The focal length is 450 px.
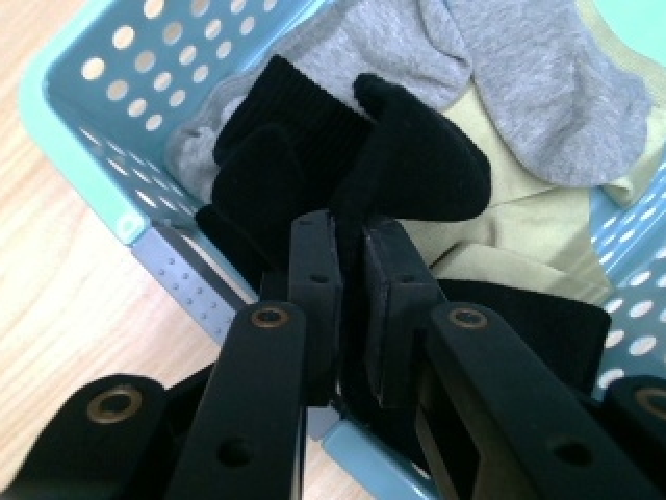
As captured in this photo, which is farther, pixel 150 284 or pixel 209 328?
pixel 150 284

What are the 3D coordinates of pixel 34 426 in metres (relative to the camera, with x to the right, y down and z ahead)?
(-0.146, 0.086, 0.212)

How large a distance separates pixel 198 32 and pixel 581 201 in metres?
0.178

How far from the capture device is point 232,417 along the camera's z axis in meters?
0.055

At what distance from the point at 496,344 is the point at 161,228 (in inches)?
4.10

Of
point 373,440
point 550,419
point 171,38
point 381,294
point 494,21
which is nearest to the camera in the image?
point 550,419

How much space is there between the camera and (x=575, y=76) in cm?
19.1

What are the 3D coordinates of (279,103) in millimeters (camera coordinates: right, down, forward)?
(-21, -57, 174)

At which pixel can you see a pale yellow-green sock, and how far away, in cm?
[515, 228], 20.3 cm

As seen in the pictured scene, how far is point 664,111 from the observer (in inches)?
7.99

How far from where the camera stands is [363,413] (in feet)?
0.381

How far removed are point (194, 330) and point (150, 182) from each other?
7.8 centimetres

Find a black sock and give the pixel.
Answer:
(413, 157)

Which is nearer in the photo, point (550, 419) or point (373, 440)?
point (550, 419)

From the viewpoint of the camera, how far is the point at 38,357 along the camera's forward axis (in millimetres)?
214

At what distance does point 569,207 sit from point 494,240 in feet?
0.118

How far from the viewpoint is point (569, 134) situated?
0.610 ft

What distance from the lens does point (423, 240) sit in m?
0.204

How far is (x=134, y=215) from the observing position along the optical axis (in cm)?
13.2
